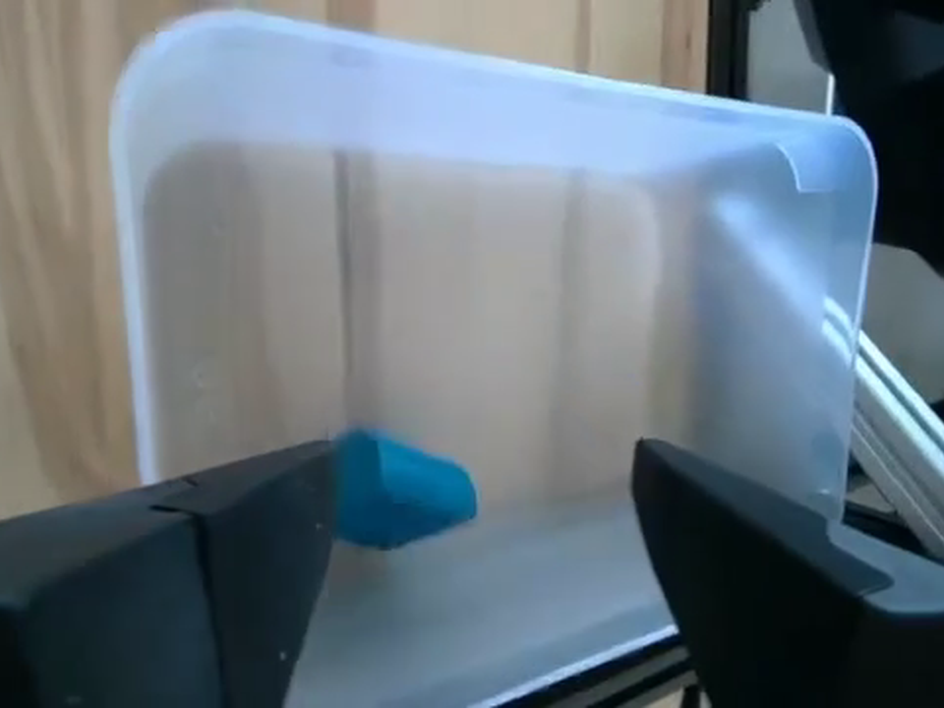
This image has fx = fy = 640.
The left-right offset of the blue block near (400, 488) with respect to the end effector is 0.7 inches to the left.
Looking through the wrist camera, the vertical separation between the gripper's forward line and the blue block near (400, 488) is 1.3 inches down.
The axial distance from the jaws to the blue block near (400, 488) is 1.9 inches.
